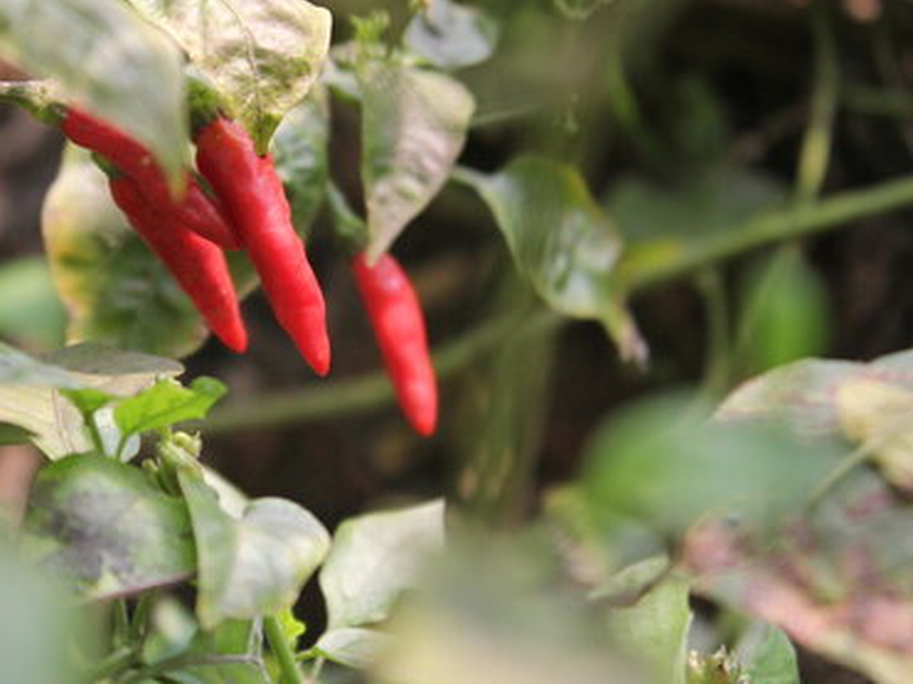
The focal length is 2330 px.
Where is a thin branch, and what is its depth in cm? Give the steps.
Location: (818, 111)
Opposite edges: (810, 200), (825, 15)
Size in pixels = √((825 - 810)² + (200 - 15)²) = 186 px
Real size ≈ 4.1 cm
Distance from the camera = focal length · real size / size in pixels = 2330 · 4.1 / 186 = 51.4 cm
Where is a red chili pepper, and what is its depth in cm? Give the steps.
Location: (267, 234)
Opposite edges: (215, 121), (326, 372)
Size in pixels = √((326 - 215)² + (372 - 121)²) = 274 px
Real size ≈ 3.5 cm
Distance from the camera = focal length · real size / size in pixels = 2330 · 3.5 / 274 = 29.8 cm
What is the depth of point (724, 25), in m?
0.529
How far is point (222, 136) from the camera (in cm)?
29.4
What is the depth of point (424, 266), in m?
0.560
